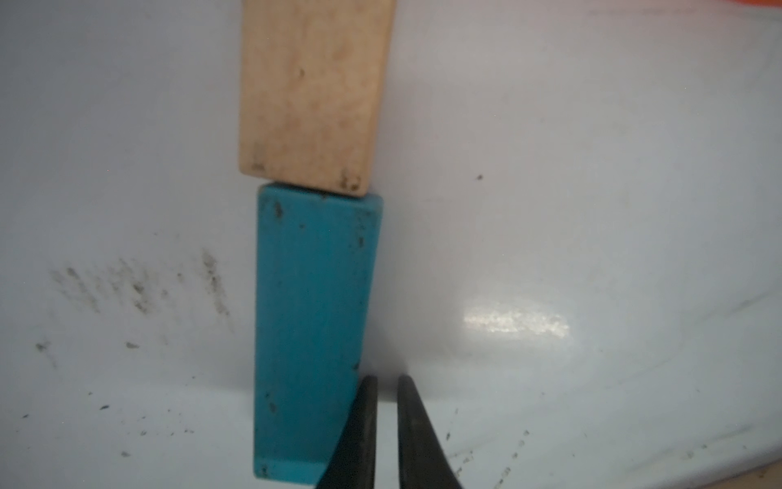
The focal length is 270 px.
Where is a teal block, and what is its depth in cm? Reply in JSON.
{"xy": [319, 230], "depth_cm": 6.6}
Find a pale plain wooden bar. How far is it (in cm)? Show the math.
Location: (313, 45)
Edges: (241, 94), (380, 98)
Apparent size = √((380 - 241)² + (98 - 94)²) = 139 px
Real size ≈ 2.9 cm
Depth = focal length · real size / apparent size = 270 · 2.9 / 139 = 5.6 cm
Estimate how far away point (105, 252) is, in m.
0.082
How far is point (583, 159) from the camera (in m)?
0.073
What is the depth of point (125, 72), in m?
0.068
